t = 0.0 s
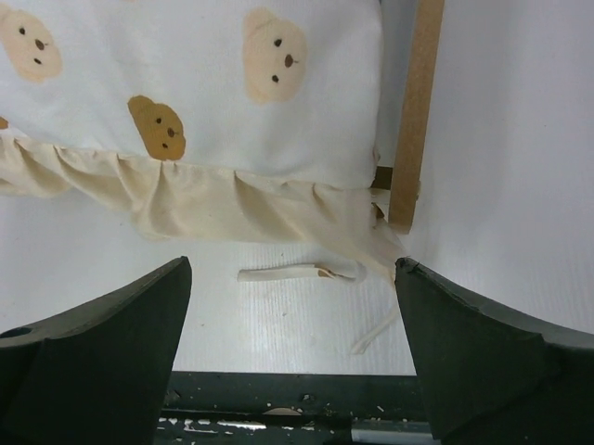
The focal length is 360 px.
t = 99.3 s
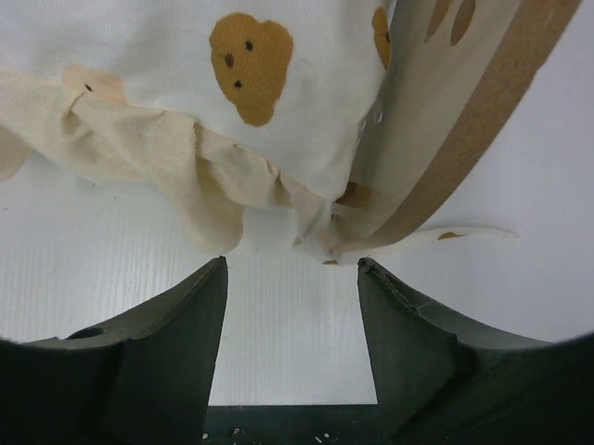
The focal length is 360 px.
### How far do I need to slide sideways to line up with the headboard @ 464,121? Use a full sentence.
For the fingers to line up with the headboard @ 464,121, the hand should shift 4.5cm to the right.

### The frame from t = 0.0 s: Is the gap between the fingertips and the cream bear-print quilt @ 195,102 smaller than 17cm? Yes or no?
yes

